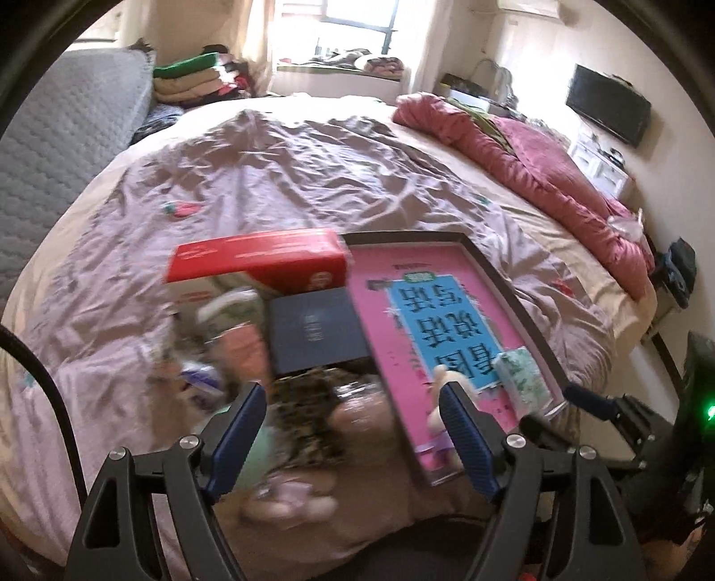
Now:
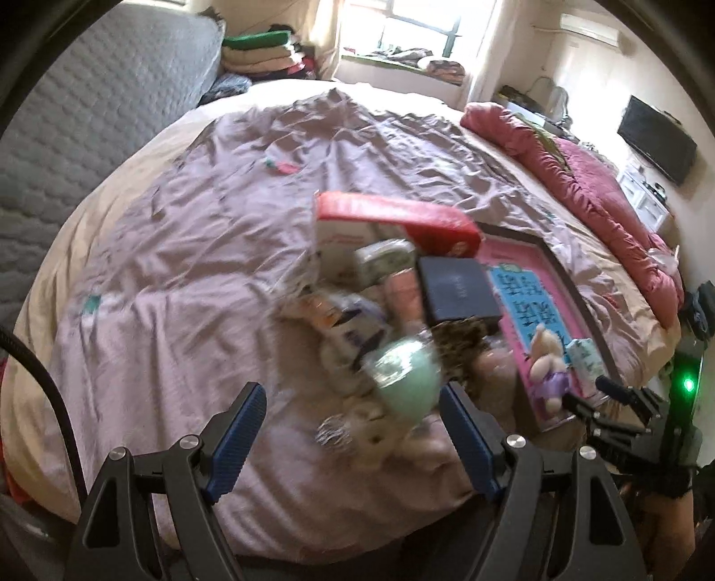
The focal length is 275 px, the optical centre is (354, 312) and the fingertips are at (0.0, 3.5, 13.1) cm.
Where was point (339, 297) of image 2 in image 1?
[187, 360]
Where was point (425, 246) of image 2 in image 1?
[276, 287]
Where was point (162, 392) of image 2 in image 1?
[80, 453]
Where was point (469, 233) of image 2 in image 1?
[329, 259]
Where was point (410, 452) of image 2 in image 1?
[255, 514]
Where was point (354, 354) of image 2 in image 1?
[203, 416]
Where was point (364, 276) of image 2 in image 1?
[207, 335]
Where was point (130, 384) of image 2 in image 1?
[61, 447]
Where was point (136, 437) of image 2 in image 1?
[70, 490]
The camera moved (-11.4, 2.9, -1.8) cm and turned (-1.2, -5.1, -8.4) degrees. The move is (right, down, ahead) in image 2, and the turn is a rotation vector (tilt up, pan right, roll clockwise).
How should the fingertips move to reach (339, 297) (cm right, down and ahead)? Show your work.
Same point in image 1: (187, 360)
Lens distortion: too large to triangulate
Depth by eye: about 22.5 cm
Right of the camera = (x - centre x) * depth / focal length = (339 - 354) * 22.5 / 275 = -1.2 cm
Down from the camera = (y - centre y) * depth / focal length = (297 - 312) * 22.5 / 275 = -1.2 cm
Offset = (right, down, depth) - fingertips = (-1.2, -1.2, 22.5) - (0.0, 3.5, 13.1) = (-1.2, -4.7, 9.4) cm
Between the fingers? no
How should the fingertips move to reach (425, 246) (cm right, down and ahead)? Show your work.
Same point in image 1: (276, 287)
Lens distortion: small
Without the rotation = (276, 287) rotated by (1.2, 5.1, 8.4) degrees = (306, 273)
Shift in x = 306 - 425 = -119 px
Pixels from centre = 306 - 354 = -48 px
Depth = (focal length * move right - pixels from centre * move ahead) / shift = (275 * (-11.4) - (-48) * (-1.8)) / (-119) = (-3135 - 86.4) / (-119) = -3221.4 / (-119) = 27.1 cm
Right of the camera: about 7.3 cm
Down from the camera: about -6.8 cm
Offset = (right, down, depth) - fingertips = (7.3, -6.8, 27.1) - (0.0, 3.5, 13.1) = (7.3, -10.3, 14.0) cm
Between the fingers? no
